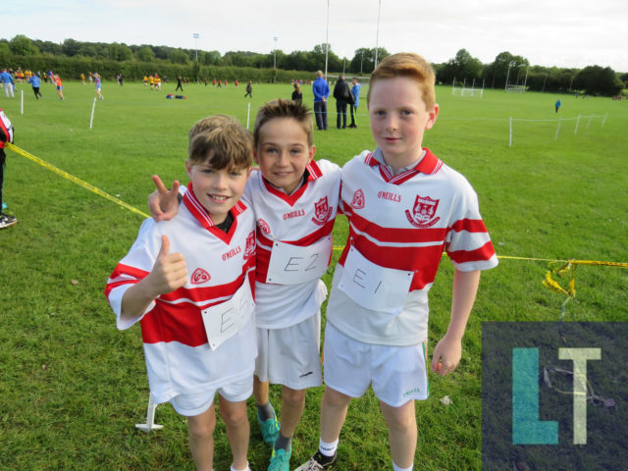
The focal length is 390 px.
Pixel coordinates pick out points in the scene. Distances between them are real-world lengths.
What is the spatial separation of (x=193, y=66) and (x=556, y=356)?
61.4 m

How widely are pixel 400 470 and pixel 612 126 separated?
25207 millimetres

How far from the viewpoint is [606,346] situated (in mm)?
3426

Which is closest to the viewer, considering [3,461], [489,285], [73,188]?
[3,461]

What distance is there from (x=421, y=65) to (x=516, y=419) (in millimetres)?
2476

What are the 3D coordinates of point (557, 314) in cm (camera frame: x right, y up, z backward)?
(244, -79, -389)

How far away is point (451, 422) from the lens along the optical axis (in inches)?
105

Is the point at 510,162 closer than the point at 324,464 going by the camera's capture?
No

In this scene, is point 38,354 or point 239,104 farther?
point 239,104

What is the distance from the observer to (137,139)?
38.0 feet

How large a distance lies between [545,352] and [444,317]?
86 cm

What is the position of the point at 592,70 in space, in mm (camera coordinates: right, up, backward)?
(51121, 30384, -71562)

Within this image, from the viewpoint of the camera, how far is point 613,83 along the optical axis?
68188 millimetres

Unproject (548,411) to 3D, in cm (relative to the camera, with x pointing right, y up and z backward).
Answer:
(167, -126, -278)

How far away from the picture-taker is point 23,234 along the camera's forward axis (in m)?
5.14

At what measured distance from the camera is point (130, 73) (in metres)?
50.6

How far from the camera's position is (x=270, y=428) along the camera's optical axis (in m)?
2.51

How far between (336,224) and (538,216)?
3473mm

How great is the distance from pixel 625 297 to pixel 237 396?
4373 mm

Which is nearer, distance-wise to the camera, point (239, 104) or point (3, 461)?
point (3, 461)

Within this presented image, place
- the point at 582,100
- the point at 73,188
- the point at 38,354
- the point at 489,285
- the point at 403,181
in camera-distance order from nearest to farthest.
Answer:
the point at 403,181 → the point at 38,354 → the point at 489,285 → the point at 73,188 → the point at 582,100

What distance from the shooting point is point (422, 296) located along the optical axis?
1807mm

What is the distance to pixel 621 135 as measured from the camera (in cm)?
1691
